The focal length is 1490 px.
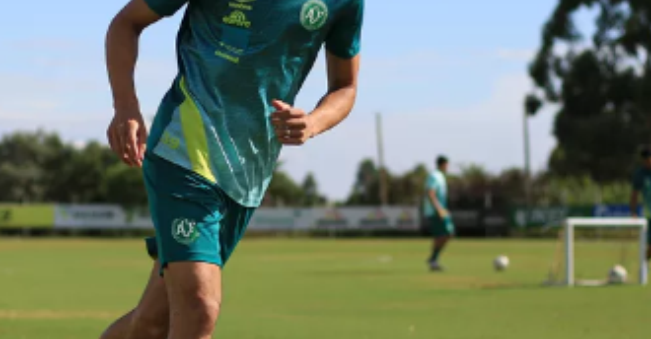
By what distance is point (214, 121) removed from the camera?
5.34 m

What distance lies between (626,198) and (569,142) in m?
4.97

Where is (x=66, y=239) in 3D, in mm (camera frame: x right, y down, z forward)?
(-11589, 3125, 66933)

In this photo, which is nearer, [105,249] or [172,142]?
[172,142]

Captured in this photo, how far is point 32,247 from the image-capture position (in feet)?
170

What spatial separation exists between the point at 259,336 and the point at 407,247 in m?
34.2

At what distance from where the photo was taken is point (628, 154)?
6757cm

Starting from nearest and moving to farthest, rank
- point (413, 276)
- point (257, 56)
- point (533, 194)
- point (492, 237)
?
point (257, 56) → point (413, 276) → point (492, 237) → point (533, 194)

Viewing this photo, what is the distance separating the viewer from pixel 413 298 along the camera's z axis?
2022cm

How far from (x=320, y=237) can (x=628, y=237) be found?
41.3 metres

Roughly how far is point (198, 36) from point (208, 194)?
0.59 meters

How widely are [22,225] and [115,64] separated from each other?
67566mm

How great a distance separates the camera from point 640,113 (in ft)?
225

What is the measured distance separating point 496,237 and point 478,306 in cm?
4481

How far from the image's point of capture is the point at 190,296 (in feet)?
17.3

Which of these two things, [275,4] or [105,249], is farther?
[105,249]

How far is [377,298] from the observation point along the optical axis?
2032 centimetres

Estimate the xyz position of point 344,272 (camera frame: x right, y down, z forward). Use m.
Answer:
(0.36, 2.00, 28.76)

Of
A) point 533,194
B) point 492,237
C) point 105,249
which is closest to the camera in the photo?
point 105,249

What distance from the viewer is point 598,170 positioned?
69293 millimetres

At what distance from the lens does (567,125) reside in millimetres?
69161

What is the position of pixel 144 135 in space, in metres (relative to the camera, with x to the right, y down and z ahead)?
(-0.65, -0.12, 5.34)

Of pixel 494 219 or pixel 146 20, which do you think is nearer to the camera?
pixel 146 20
